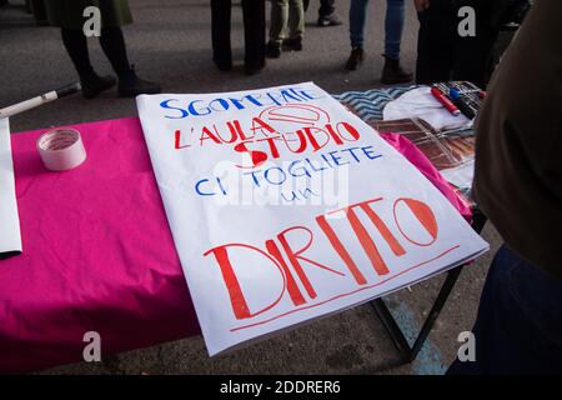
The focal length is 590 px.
To pick up the handwritten protest banner located at [290, 208], how wide is it across? I need it in centimeters.
=> I'd say 71 cm.
Jaw opening for the roll of pink tape located at [61, 149]? I need it in centimeters.
=> Best guess: 11 cm.
the black shoe located at [135, 85] vs the roll of pink tape located at [61, 149], which is further away
=> My answer is the black shoe.
